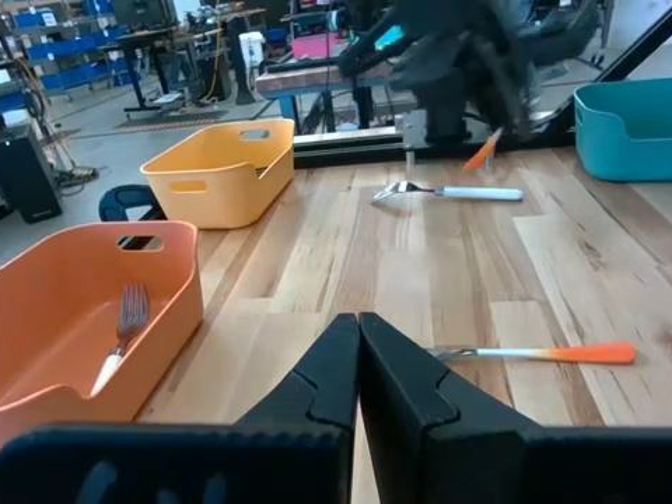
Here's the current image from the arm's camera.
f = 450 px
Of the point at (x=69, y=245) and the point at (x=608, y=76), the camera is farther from the point at (x=608, y=76).
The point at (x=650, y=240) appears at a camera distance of 16 inches.
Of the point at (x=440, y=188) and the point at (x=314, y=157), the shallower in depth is the point at (x=440, y=188).
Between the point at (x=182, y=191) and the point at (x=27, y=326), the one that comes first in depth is the point at (x=27, y=326).
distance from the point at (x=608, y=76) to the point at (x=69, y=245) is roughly 25 inches
